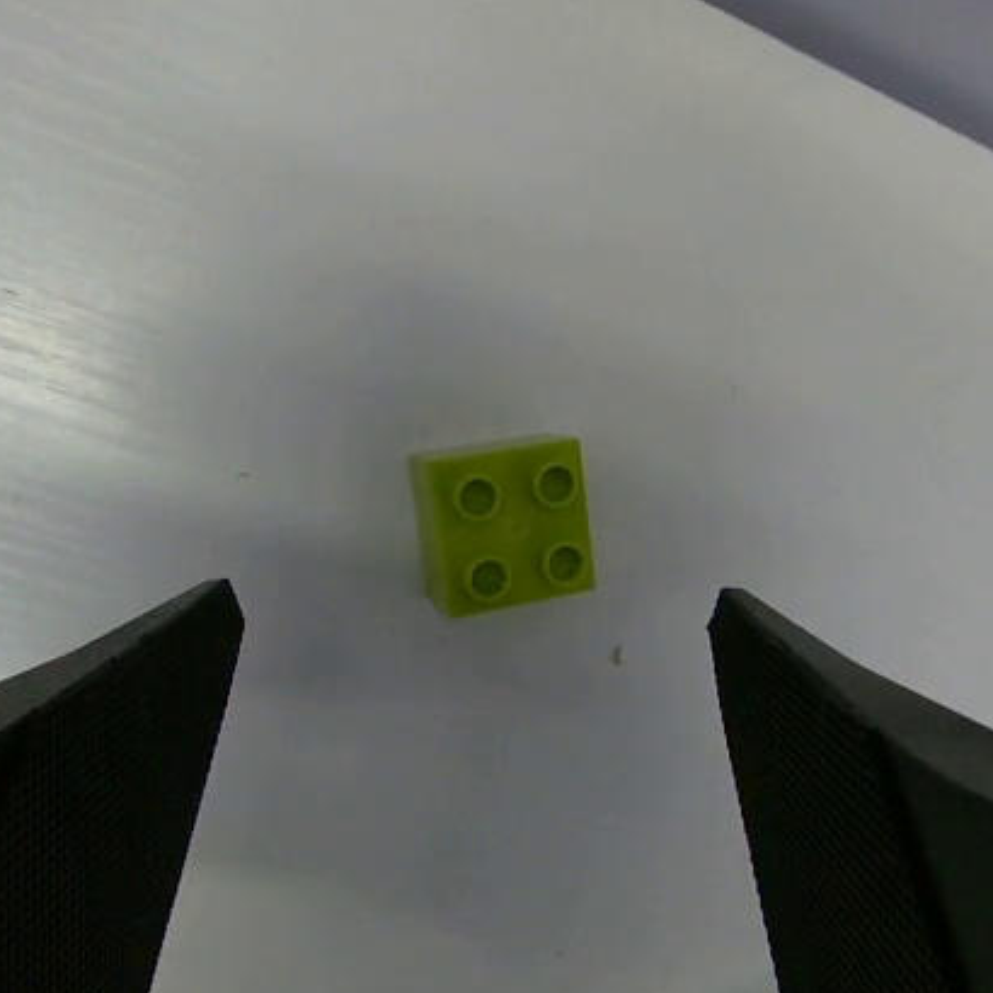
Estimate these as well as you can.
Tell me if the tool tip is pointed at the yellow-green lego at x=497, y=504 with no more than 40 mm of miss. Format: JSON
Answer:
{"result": true}
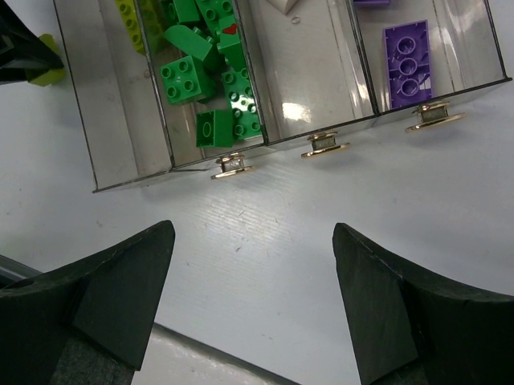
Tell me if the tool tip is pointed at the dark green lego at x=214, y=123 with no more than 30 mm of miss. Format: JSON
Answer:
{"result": false}
